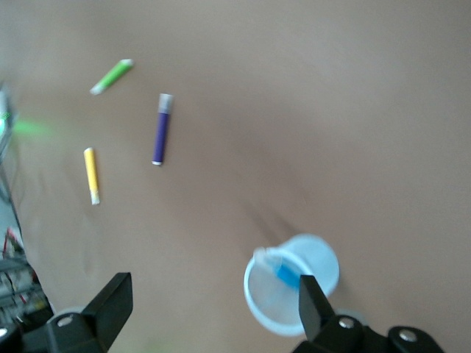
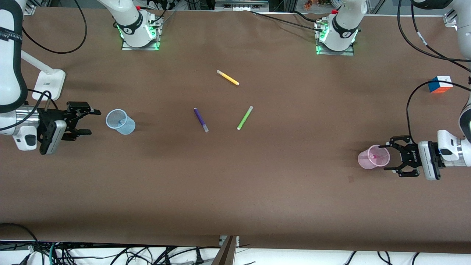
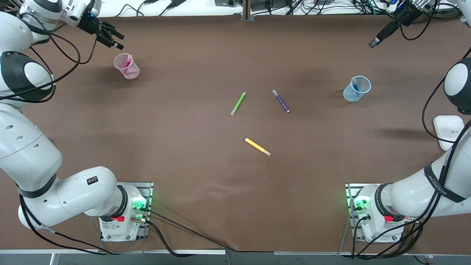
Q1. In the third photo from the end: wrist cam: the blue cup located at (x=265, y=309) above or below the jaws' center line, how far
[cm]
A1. Approximately 11 cm down.

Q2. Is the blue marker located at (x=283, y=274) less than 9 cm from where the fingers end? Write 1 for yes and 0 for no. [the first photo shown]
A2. 0

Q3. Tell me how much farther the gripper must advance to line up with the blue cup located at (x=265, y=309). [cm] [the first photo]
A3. About 16 cm.

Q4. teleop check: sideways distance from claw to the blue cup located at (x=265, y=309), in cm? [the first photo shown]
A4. Around 5 cm to the right.

